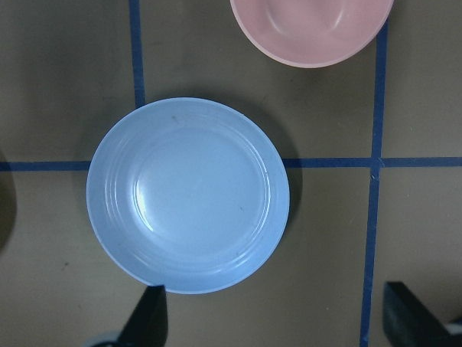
The pink plate @ (x=307, y=23) would fall on which page of a book spread, left or right, if the image is printed mirrored?
left
Would someone who claims the pink plate @ (x=307, y=23) lies left of the image centre be mistaken?
yes
